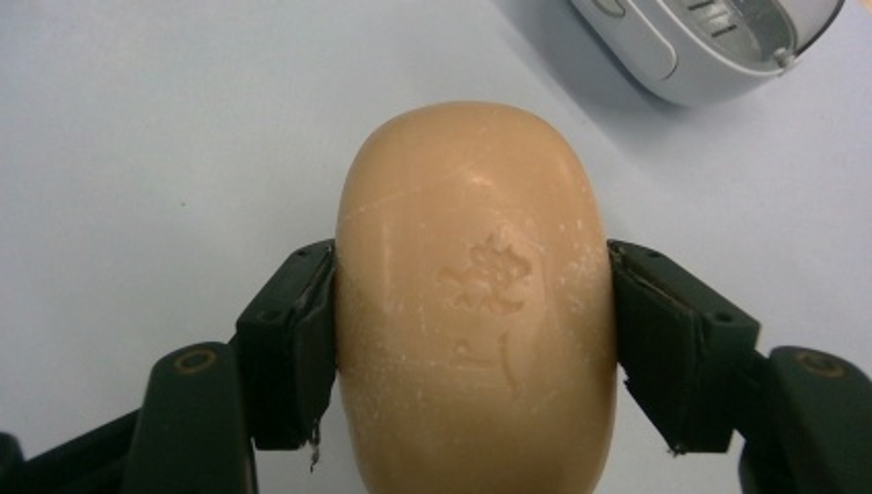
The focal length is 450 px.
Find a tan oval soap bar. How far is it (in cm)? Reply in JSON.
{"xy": [476, 324], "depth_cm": 7.3}
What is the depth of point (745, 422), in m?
0.067
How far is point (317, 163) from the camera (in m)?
0.195
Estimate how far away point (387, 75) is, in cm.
21.1
